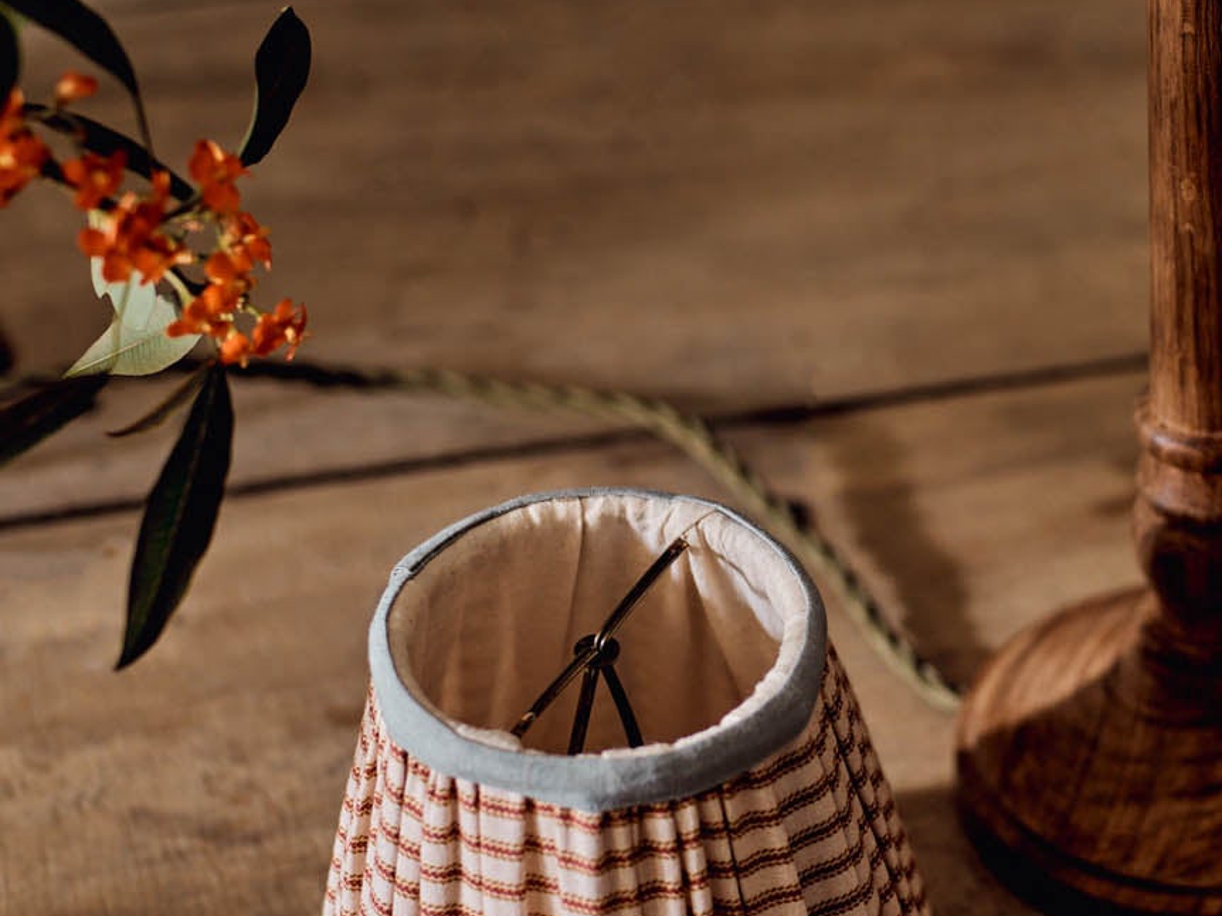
- the turned wooden lamp stem @ (1202, 661) depth (from camera) (centimeters): 95.4
- camera proximity the braided fabric cord @ (692, 448) vs the round wooden lamp base @ (1207, 776): round wooden lamp base
- the point at (1082, 461) camera distance (centimeters): 110.4
- the point at (135, 667) range from camera (centimeters): 103.6
